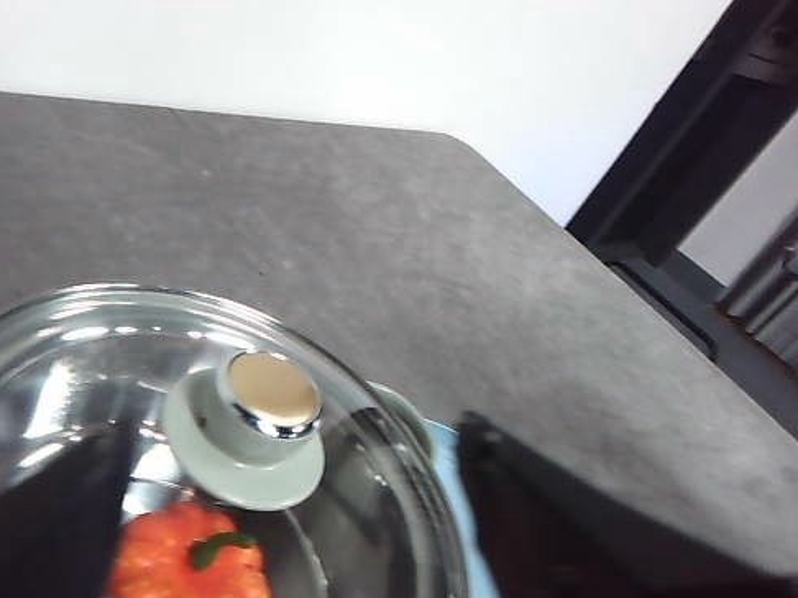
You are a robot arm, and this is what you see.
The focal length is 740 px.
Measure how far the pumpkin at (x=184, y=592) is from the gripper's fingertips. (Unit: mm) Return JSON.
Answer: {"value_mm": 174}
